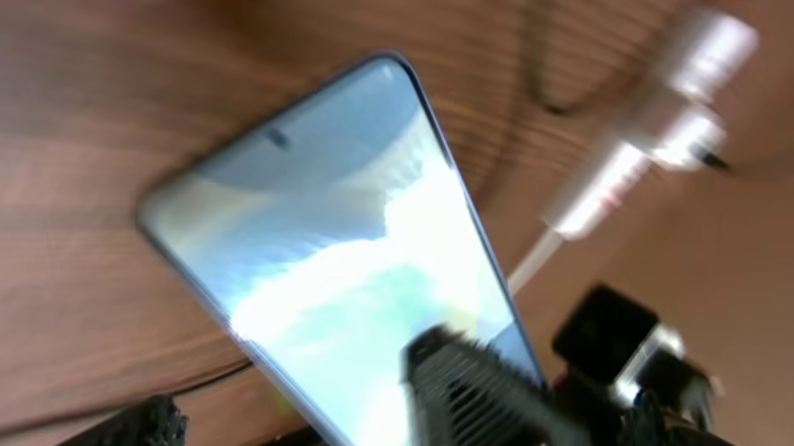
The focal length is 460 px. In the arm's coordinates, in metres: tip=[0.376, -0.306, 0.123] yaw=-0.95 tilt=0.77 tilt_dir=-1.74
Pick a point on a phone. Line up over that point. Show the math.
Phone: pixel (318, 232)
Going straight down, the gripper lands at: (291, 246)
Gap right in the image ≈ 0.007 m
Gap up in the image ≈ 0.001 m
Image right, in the arm's axes = (cos(yaw), sin(yaw)) = (cos(-0.95), sin(-0.95)) = (0.582, -0.813)
Image up, in the arm's axes = (-sin(yaw), cos(yaw)) = (0.813, 0.582)
Move = gap right × image right + gap up × image up = 0.007 × (0.582, -0.813) + 0.001 × (0.813, 0.582) = (0.005, -0.005) m
Goal = tip + move = (0.376, -0.306) + (0.005, -0.005) = (0.381, -0.311) m
Distance to move = √(0.005² + (-0.005)²) = 0.007 m
Already lined up (within 0.02 m)? 0.007 < 0.02, so yes
